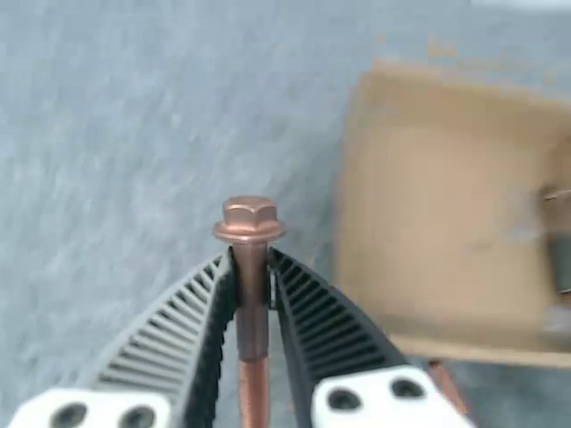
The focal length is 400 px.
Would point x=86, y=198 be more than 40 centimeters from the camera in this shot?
No
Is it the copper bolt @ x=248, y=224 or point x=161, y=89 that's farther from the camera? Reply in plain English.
Looking at the copper bolt @ x=248, y=224 and point x=161, y=89, the one further back is point x=161, y=89.
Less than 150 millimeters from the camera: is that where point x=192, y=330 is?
Yes
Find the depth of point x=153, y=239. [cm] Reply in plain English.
From the viewpoint of this photo, point x=153, y=239 is 21.2 centimeters away.
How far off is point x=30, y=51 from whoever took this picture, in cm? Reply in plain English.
Point x=30, y=51 appears at a camera distance of 23.3 centimeters.
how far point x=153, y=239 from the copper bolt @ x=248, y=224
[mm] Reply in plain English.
In the real scene, point x=153, y=239 and the copper bolt @ x=248, y=224 are separated by 111 millimeters, point to point.
